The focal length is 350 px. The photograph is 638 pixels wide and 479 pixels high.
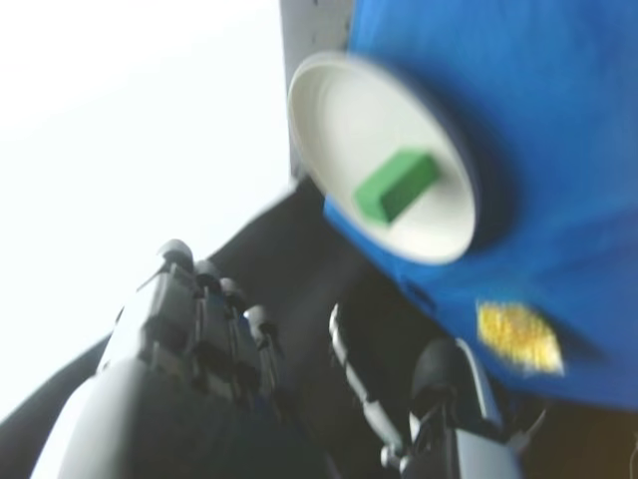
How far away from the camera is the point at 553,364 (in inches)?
10.67
